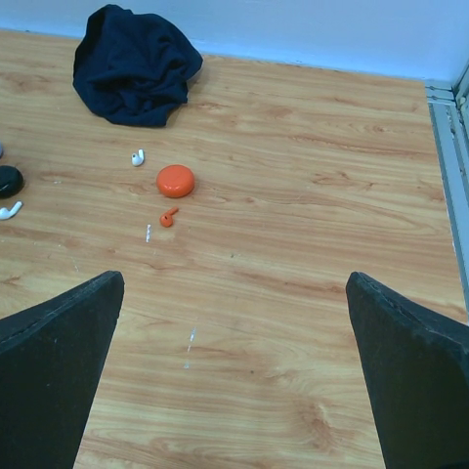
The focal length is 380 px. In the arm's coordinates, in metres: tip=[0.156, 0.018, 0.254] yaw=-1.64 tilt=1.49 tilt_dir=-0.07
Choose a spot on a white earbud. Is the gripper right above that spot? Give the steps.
White earbud: pixel (4, 214)
Going straight down, the gripper lands at: (231, 411)
Error right in the image ≈ -0.288 m
Error up in the image ≈ 0.217 m
Image right, in the arm's axes = (cos(yaw), sin(yaw)) = (cos(-1.64), sin(-1.64)) = (-0.069, -0.998)
Image up, in the arm's axes = (-sin(yaw), cos(yaw)) = (0.998, -0.069)
Move = error right × image right + error up × image up = -0.288 × (-0.069, -0.998) + 0.217 × (0.998, -0.069) = (0.236, 0.272) m
New position = tip + move = (0.156, 0.018) + (0.236, 0.272) = (0.392, 0.290) m
Length of the move = √(0.236² + 0.272²) = 0.360 m
Lined up (within 0.02 m)? 0.360 ≥ 0.02, so no
